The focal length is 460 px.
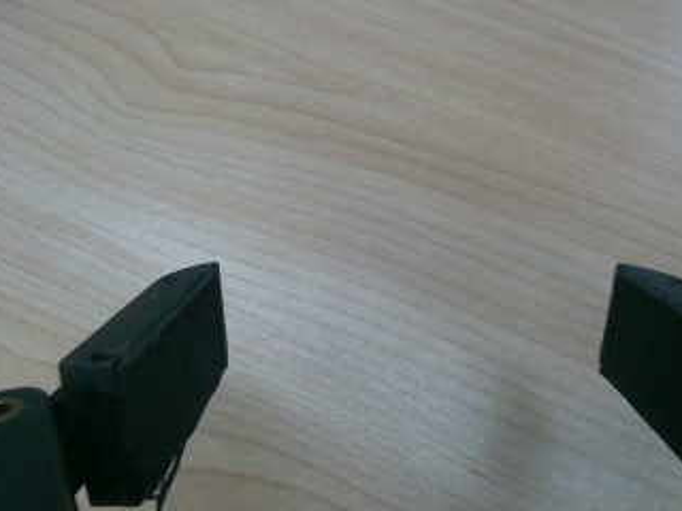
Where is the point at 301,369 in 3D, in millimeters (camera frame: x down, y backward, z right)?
(30, -125, -10)

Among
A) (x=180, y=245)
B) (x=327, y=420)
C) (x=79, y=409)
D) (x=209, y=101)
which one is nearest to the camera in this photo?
(x=79, y=409)

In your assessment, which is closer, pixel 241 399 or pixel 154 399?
pixel 154 399

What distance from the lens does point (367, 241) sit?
0.468 ft

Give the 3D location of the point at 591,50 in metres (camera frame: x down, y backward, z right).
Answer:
(-0.085, -0.183, 0.103)

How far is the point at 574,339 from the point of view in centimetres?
12.7

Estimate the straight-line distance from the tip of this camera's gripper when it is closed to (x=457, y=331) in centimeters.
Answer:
2.8

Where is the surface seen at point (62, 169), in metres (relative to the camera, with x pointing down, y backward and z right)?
(-0.028, -0.157, -0.091)

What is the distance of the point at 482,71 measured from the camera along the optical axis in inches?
6.99

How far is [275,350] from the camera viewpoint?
12.7 cm

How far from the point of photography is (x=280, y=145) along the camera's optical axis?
6.33 inches

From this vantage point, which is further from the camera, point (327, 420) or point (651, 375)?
point (327, 420)

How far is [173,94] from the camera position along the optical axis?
173 mm

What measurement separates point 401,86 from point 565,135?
63mm

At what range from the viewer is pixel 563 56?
0.182 metres

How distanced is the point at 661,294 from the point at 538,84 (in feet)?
0.410

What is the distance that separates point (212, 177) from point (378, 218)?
0.056 m

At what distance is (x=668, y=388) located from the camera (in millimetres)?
73

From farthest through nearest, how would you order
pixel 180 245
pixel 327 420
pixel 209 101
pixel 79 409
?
pixel 209 101 → pixel 180 245 → pixel 327 420 → pixel 79 409

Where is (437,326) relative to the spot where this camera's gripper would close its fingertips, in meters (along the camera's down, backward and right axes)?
(0.014, -0.018, 0.011)

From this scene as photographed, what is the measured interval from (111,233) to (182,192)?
24 mm

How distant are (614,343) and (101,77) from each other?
0.618 feet

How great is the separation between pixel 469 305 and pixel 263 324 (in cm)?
5.9

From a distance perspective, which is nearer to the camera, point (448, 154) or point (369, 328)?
point (369, 328)

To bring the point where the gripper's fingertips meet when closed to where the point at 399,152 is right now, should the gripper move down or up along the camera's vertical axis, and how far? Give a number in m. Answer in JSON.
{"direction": "up", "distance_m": 0.042}

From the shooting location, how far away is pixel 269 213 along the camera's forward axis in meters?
0.148

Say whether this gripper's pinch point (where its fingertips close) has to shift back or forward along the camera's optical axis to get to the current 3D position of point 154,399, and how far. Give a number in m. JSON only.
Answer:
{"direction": "back", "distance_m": 0.042}
